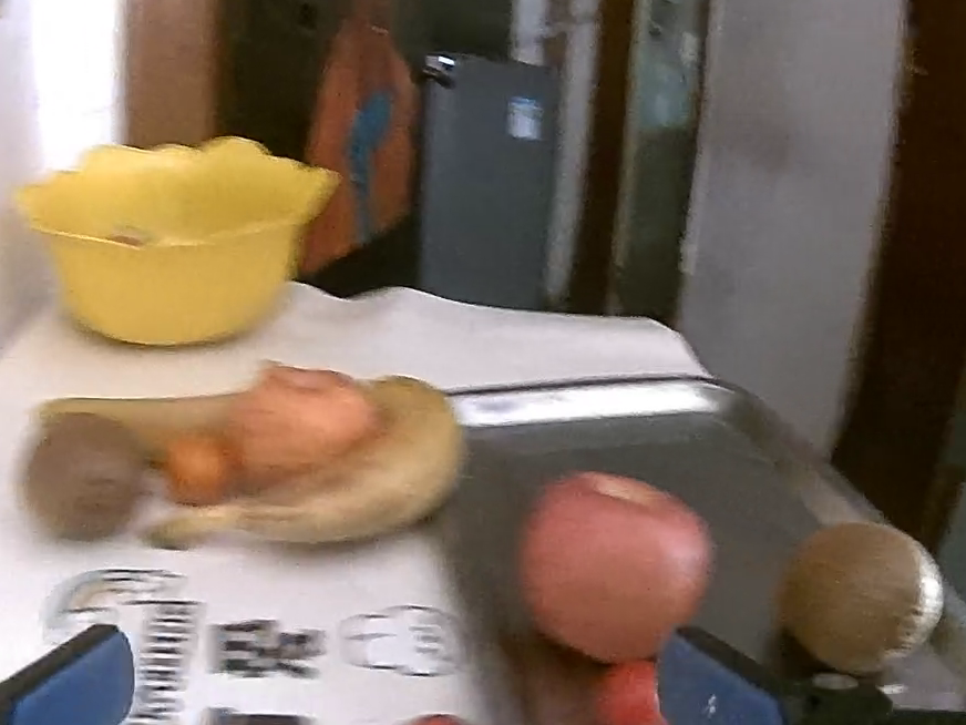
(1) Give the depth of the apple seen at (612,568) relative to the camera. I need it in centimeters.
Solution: 25.9 centimeters
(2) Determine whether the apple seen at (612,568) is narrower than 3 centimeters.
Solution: no
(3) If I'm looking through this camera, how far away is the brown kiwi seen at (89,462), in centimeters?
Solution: 31.8 centimeters
